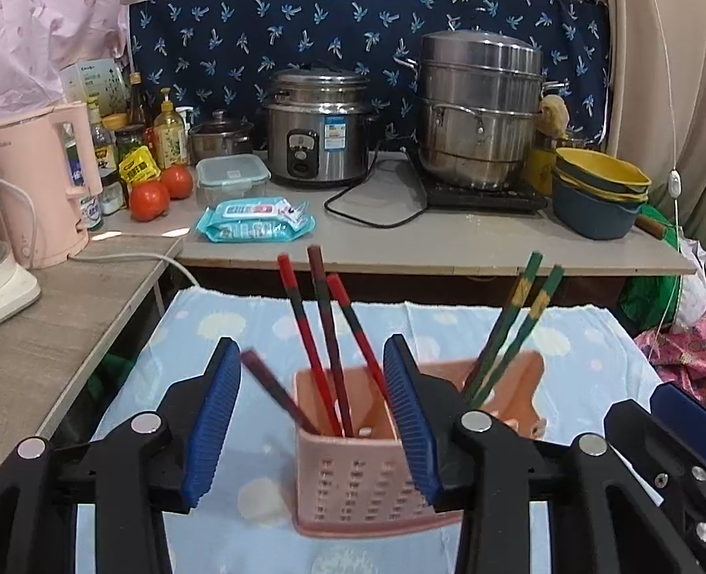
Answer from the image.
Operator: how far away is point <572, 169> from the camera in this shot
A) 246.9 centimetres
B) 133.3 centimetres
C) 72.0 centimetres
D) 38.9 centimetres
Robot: C
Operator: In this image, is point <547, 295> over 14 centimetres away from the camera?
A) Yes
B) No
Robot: A
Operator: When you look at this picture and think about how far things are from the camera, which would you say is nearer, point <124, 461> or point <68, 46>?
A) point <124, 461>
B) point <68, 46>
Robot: A
